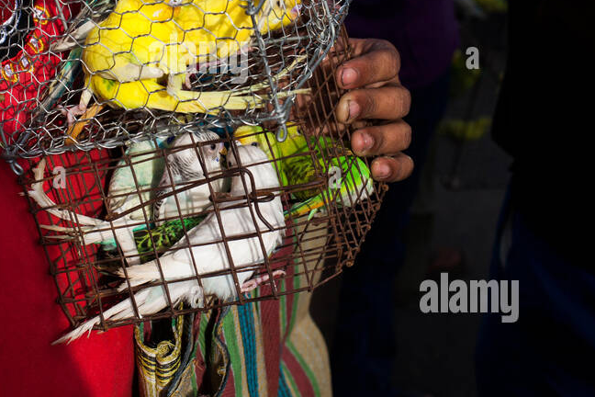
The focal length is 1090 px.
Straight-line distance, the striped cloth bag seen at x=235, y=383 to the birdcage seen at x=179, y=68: 23.8 cm.
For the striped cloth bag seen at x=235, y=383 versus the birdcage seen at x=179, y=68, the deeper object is the striped cloth bag.
